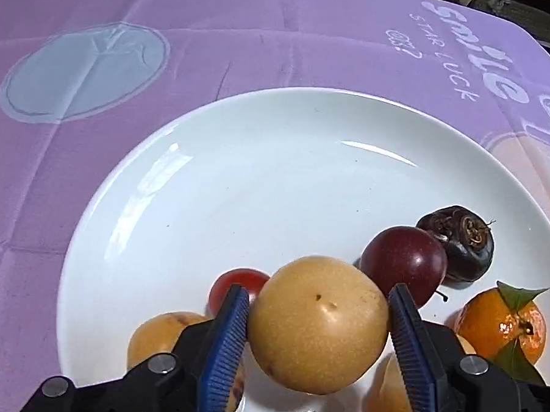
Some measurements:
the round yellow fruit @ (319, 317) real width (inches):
1.6
